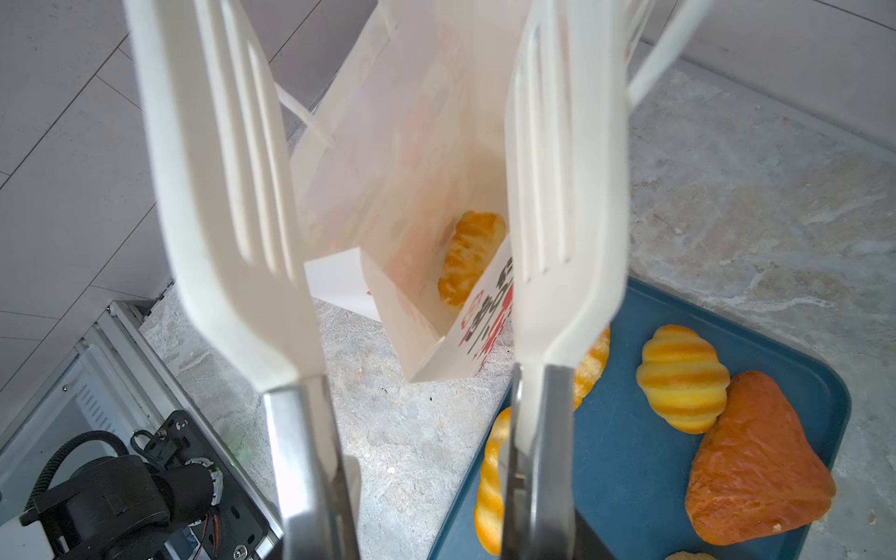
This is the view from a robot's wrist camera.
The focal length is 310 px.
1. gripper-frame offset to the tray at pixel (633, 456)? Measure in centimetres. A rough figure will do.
20cm to the right, 18cm down, 15cm forward.
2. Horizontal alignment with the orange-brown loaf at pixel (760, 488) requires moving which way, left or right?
Right.
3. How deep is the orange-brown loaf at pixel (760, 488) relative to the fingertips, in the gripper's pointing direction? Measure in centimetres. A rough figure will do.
10cm.
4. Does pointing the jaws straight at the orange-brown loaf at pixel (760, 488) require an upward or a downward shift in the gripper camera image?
Down.
